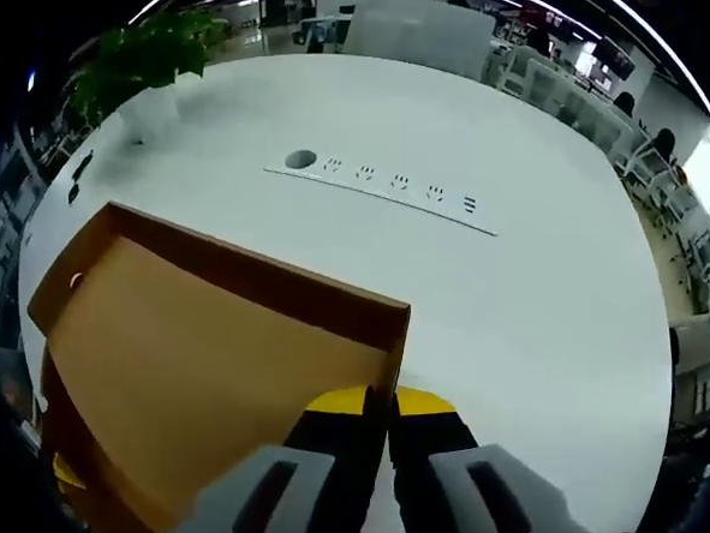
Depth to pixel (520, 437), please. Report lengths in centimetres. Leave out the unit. 14.4
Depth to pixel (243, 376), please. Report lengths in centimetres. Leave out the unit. 13.9
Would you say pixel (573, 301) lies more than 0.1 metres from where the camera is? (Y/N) Y
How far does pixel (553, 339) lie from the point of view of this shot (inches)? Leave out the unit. 7.4
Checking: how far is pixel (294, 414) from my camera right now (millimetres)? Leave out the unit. 127
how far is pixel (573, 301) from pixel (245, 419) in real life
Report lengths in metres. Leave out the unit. 0.333
